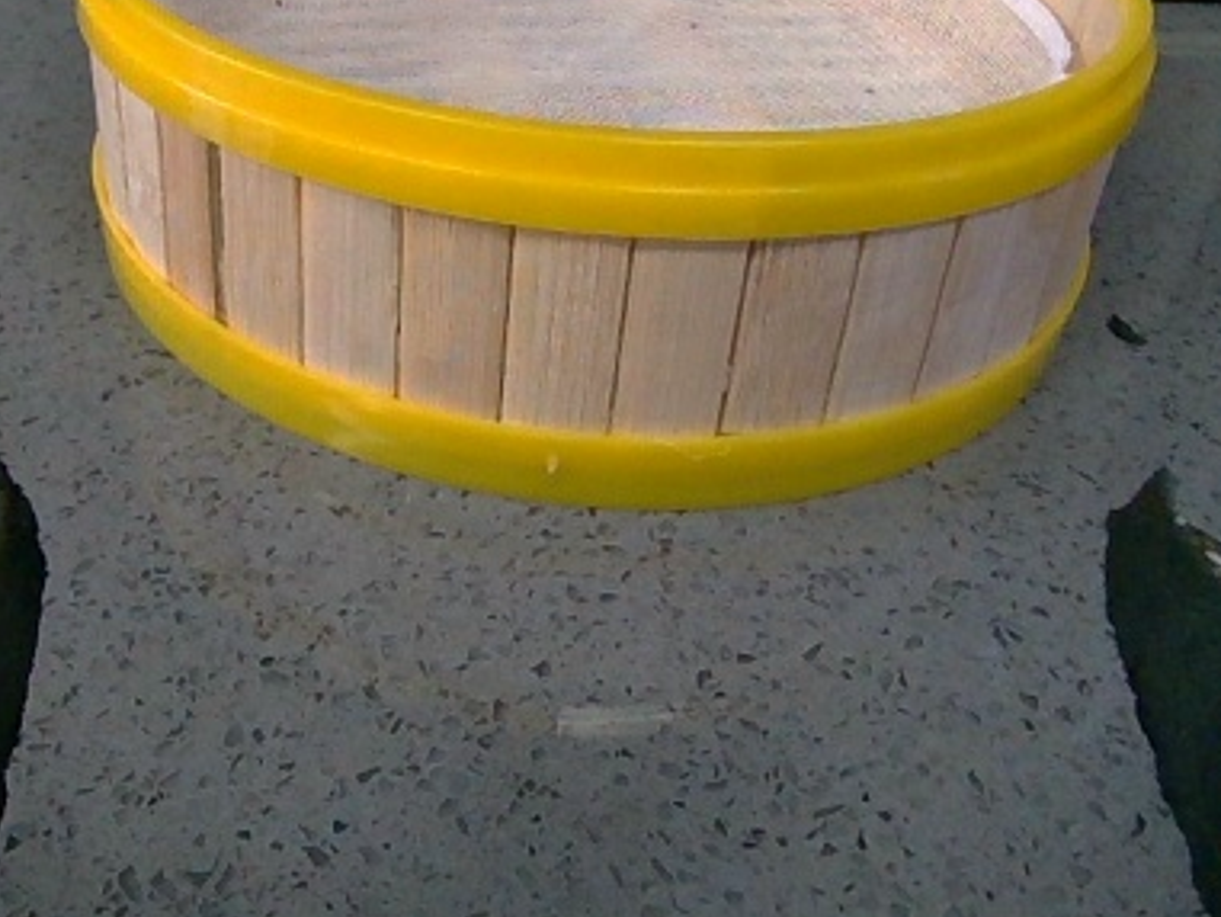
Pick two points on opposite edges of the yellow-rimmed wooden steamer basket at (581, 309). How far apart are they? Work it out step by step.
Real size ≈ 17.6 cm
Opposite edges: (97, 106), (1096, 197)
Size in pixels = sqrt((1096 - 97)^2 + (197 - 106)^2) = 1003 px
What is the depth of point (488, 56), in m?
0.301
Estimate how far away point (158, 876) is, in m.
0.153
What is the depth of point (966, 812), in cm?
16.4
